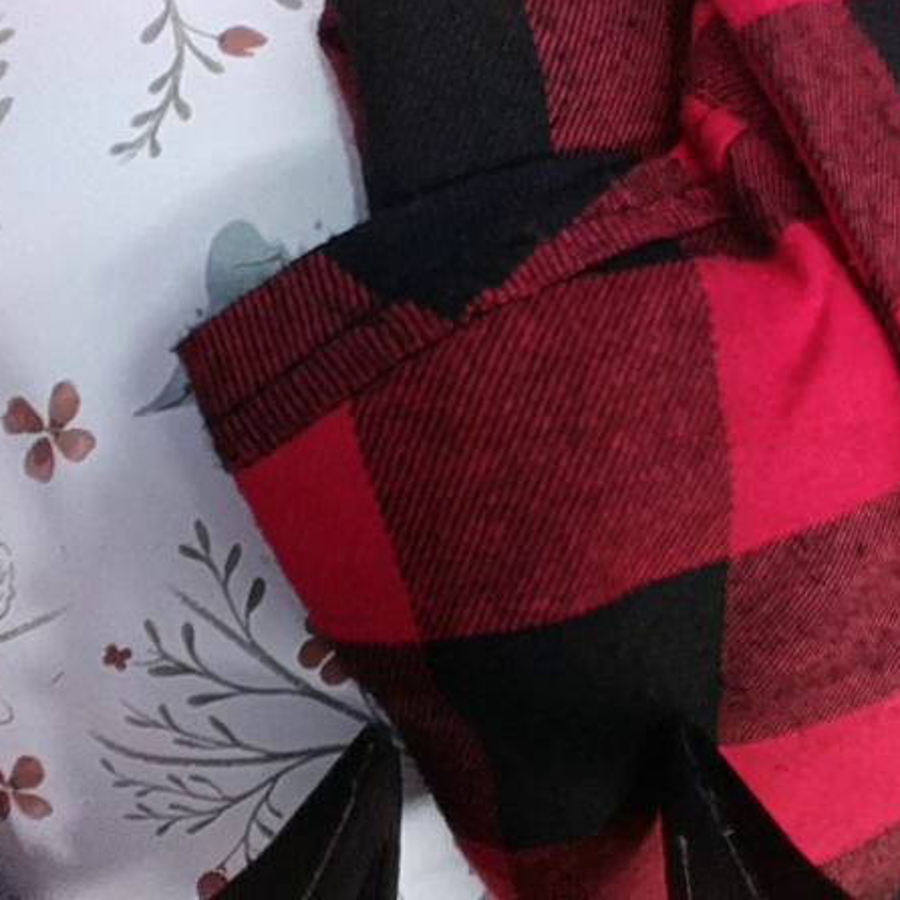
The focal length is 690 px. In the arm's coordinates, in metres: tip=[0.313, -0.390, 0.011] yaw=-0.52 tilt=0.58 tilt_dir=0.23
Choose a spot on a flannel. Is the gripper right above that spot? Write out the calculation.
Flannel: at (705, 395)
Where the gripper would land: (529, 755)
Offset right in the picture ≈ 0.013 m
Offset up in the picture ≈ 0.054 m
Picture right, in the arm's axes = (cos(yaw), sin(yaw)) = (cos(-0.52), sin(-0.52)) = (0.868, -0.497)
Picture up, in the arm's axes = (-sin(yaw), cos(yaw)) = (0.497, 0.868)
Move = offset right * picture right + offset up * picture up = 0.013 * (0.868, -0.497) + 0.054 * (0.497, 0.868) = (0.038, 0.040) m
New position = tip + move = (0.313, -0.390) + (0.038, 0.040) = (0.351, -0.350) m
Length of the move = sqrt(0.038^2 + 0.040^2) = 0.055 m
Lined up (within 0.02 m)? 0.055 >= 0.02, so no
